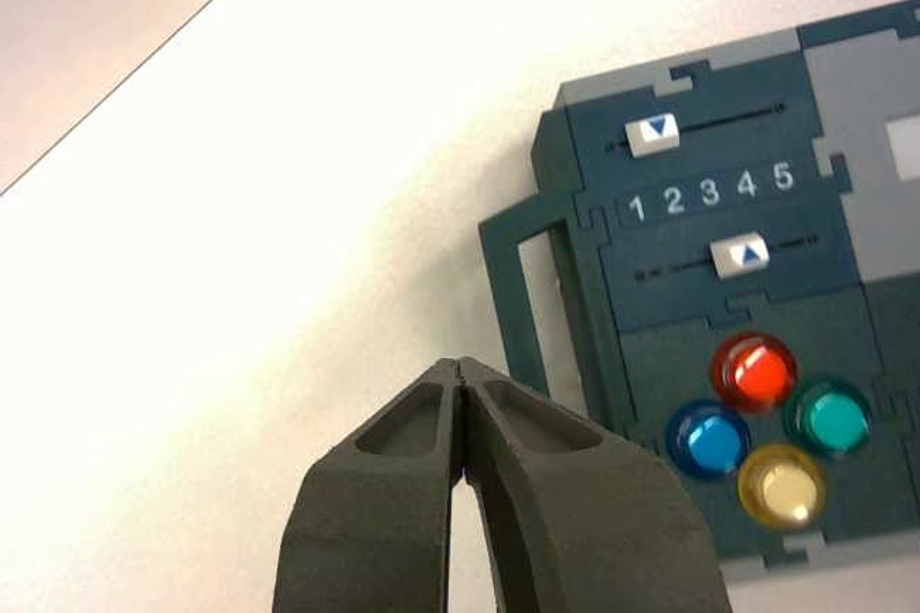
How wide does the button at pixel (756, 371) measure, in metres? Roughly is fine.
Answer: 0.03 m
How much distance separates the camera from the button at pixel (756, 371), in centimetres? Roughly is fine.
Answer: 25 cm
